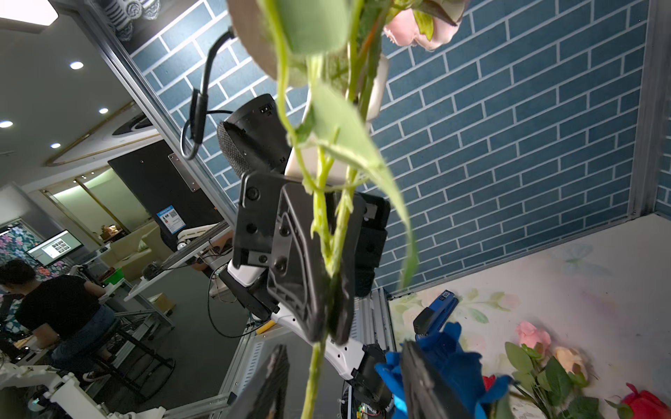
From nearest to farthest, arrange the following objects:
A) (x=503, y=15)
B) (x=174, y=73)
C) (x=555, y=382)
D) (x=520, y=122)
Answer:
(x=555, y=382) < (x=503, y=15) < (x=174, y=73) < (x=520, y=122)

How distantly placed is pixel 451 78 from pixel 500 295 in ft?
1.675

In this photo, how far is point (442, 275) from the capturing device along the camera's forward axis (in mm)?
775

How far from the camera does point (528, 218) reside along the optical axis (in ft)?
2.210

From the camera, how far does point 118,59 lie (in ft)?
1.626

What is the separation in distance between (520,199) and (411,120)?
0.376m

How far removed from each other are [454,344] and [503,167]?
0.620 m

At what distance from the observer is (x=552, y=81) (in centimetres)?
51.8

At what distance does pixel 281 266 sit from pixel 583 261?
2.583 ft

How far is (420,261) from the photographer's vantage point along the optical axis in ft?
2.450

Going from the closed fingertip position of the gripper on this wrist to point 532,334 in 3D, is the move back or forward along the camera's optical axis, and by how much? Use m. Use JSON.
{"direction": "forward", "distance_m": 0.370}

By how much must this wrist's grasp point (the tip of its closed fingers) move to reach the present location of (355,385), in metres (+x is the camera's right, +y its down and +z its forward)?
(0.030, 0.255, 0.370)

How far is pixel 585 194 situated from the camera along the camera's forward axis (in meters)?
0.637

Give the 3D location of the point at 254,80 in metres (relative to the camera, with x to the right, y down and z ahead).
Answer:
(-0.194, -0.291, 0.528)

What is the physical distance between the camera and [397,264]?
75.4cm

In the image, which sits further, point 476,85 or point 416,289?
point 416,289

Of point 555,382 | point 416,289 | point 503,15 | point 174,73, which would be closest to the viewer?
point 555,382

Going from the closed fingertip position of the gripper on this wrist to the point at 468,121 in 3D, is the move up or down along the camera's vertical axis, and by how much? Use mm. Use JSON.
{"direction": "up", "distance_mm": 268}

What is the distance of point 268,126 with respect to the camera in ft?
0.599

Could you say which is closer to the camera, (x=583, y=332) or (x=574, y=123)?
(x=583, y=332)

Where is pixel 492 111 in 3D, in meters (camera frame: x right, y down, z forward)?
(0.351, -0.234, 0.548)

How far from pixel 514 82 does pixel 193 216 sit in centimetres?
90.1

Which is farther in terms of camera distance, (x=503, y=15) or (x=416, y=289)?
(x=416, y=289)

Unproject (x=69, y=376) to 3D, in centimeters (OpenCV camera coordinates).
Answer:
(-65.1, 34.9, 56.0)

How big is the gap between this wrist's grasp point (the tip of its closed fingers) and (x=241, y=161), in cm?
15.1

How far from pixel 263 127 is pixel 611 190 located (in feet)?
2.966

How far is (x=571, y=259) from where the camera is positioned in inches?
23.62
